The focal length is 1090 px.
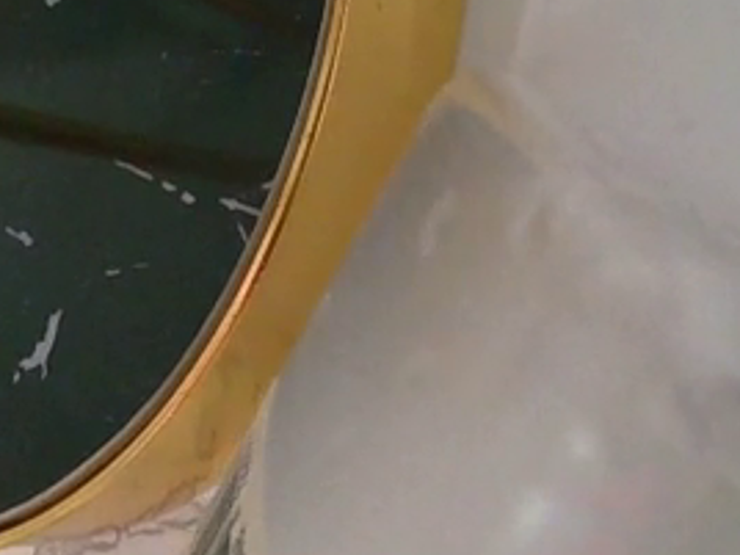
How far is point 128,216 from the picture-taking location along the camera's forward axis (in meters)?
0.127

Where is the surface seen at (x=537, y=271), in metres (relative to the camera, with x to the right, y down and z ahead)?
(0.017, -0.001, 0.111)

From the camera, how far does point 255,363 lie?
12.4cm

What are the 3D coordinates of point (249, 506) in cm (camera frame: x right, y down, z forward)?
(-1.4, 2.7, 12.8)

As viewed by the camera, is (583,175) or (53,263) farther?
(53,263)

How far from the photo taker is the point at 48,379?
0.436 feet

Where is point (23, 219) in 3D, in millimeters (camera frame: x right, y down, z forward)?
(-42, -7, 137)

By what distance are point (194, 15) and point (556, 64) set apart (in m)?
0.039

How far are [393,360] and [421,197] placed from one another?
0.019 metres

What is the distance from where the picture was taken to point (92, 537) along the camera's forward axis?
15.5 cm

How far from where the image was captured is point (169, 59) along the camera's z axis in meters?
0.124

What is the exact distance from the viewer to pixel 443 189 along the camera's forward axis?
4.81 inches

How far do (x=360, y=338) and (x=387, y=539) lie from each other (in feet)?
0.074

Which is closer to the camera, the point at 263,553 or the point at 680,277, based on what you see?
the point at 680,277

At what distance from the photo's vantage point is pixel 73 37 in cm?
13.4

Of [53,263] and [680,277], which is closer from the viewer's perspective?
[680,277]

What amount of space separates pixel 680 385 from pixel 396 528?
35 millimetres

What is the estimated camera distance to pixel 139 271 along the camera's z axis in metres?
0.125

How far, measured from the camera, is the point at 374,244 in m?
0.124

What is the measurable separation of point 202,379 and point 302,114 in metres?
0.031
